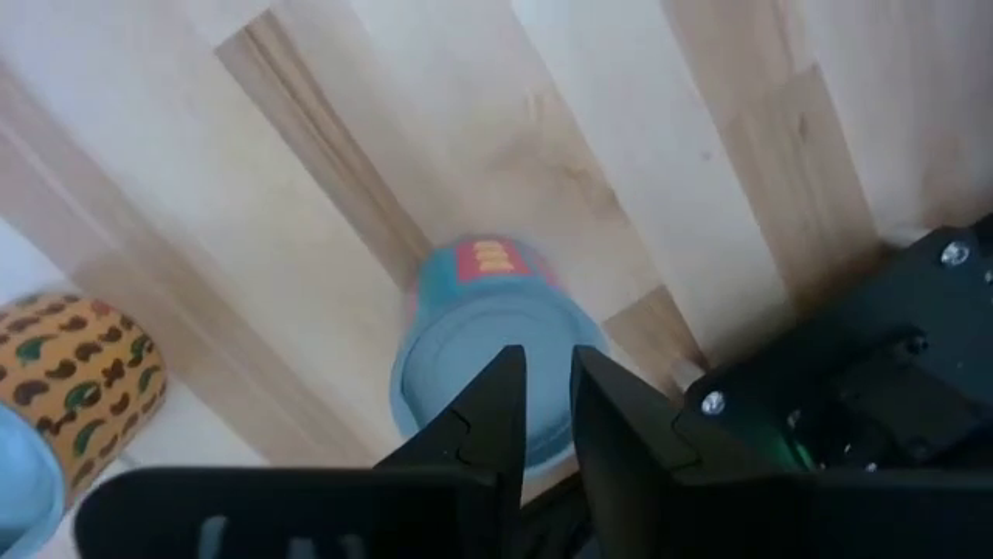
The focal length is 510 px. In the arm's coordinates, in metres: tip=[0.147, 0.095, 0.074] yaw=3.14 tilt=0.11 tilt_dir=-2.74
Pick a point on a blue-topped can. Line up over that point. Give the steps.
Blue-topped can: at (463, 348)
Spot straight below the gripper: (527, 310)
Gap right in the picture ~ -0.018 m
Gap up in the picture ~ -0.011 m
Picture right, in the arm's axes = (cos(yaw), sin(yaw)) = (cos(3.14), sin(3.14)) = (-1.000, 0.002)
Picture up, in the arm's axes = (-sin(yaw), cos(yaw)) = (-0.002, -1.000)
Move = gap right * picture right + gap up * picture up = -0.018 * (-1.000, 0.002) + (-0.011) * (-0.002, -1.000) = (0.018, 0.011) m
Goal = tip + move = (0.147, 0.095) + (0.018, 0.011) = (0.165, 0.106) m
Distance to move = sqrt(0.018**2 + 0.011**2) = 0.021 m
Lined up already (within 0.02 m)? 0.021 >= 0.02, so no
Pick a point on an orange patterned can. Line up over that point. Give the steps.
Orange patterned can: at (70, 387)
Spot straight below the gripper: (527, 310)
Gap right in the picture ~ -0.133 m
Gap up in the picture ~ -0.022 m
Picture right, in the arm's axes = (cos(yaw), sin(yaw)) = (cos(3.14), sin(3.14)) = (-1.000, 0.002)
Picture up, in the arm's axes = (-sin(yaw), cos(yaw)) = (-0.002, -1.000)
Move = gap right * picture right + gap up * picture up = -0.133 * (-1.000, 0.002) + (-0.022) * (-0.002, -1.000) = (0.133, 0.022) m
Goal = tip + move = (0.147, 0.095) + (0.133, 0.022) = (0.280, 0.117) m
Distance to move = sqrt(0.133**2 + 0.022**2) = 0.135 m
Lined up already (within 0.02 m)? 0.135 >= 0.02, so no
